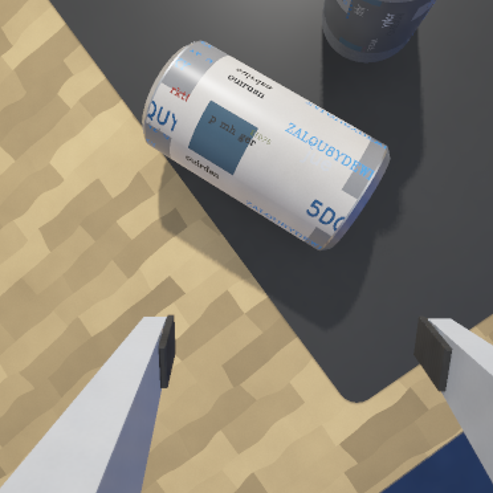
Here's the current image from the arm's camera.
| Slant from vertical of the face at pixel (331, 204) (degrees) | 70 |
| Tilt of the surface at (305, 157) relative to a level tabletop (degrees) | 3 |
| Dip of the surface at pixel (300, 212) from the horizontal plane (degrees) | 43 |
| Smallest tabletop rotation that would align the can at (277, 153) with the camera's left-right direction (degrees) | 32 |
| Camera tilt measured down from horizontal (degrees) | 85 |
